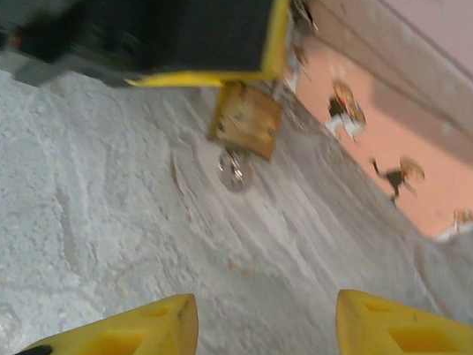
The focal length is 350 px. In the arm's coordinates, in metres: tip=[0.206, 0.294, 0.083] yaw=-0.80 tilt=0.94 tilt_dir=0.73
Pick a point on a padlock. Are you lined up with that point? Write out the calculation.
Padlock: pixel (246, 122)
Where the gripper would land, going straight down: (258, 328)
Offset right in the picture ~ -0.007 m
Offset up in the picture ~ 0.068 m
Picture right, in the arm's axes = (cos(yaw), sin(yaw)) = (cos(-0.80), sin(-0.80)) = (0.697, -0.717)
Picture up, in the arm's axes = (-sin(yaw), cos(yaw)) = (0.717, 0.697)
Move = offset right * picture right + offset up * picture up = -0.007 * (0.697, -0.717) + 0.068 * (0.717, 0.697) = (0.044, 0.052) m
Goal = tip + move = (0.206, 0.294) + (0.044, 0.052) = (0.250, 0.346) m
Length of the move = sqrt(0.044**2 + 0.052**2) = 0.068 m
Lined up (within 0.02 m)? 0.068 >= 0.02, so no
